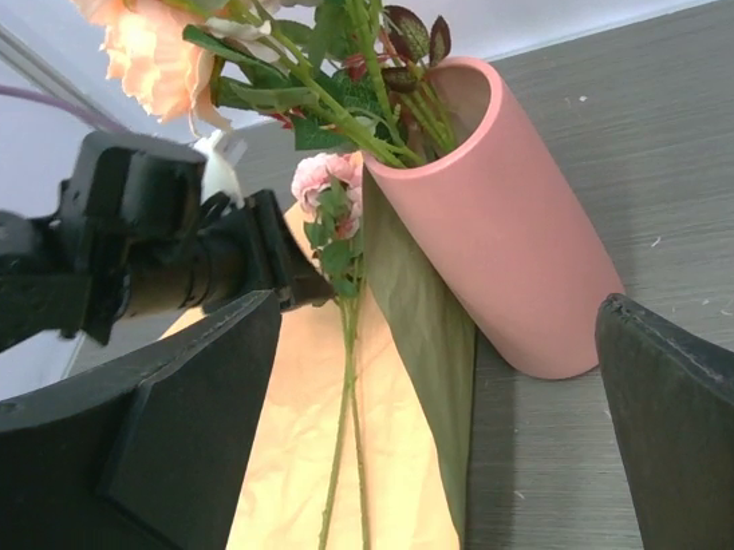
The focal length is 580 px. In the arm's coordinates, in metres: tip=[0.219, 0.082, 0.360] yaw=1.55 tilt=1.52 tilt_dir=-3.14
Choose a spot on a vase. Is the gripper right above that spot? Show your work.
Vase: pixel (488, 208)
Spot straight below the gripper: (648, 530)
Offset right in the picture ≈ -0.023 m
Offset up in the picture ≈ 0.126 m
Picture right, in the arm's axes = (cos(yaw), sin(yaw)) = (cos(1.55), sin(1.55)) = (0.021, 1.000)
Picture up, in the arm's axes = (-sin(yaw), cos(yaw)) = (-1.000, 0.021)
Move = offset right × picture right + offset up × picture up = -0.023 × (0.021, 1.000) + 0.126 × (-1.000, 0.021) = (-0.126, -0.020) m
Target = tip + move = (0.219, 0.082) + (-0.126, -0.020) = (0.093, 0.062) m
Length of the move = √((-0.126)² + (-0.020)²) = 0.128 m
Lined up (within 0.02 m)? 0.128 ≥ 0.02, so no
